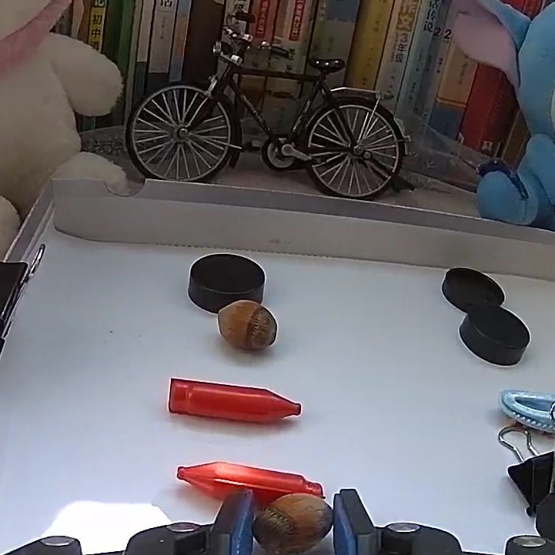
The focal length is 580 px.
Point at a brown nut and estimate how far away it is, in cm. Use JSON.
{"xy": [289, 526], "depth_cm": 15.1}
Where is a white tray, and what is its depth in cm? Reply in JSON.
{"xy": [58, 436], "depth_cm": 18.1}
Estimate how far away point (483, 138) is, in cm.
38.4
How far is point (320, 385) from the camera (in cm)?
22.4
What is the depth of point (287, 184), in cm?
35.2
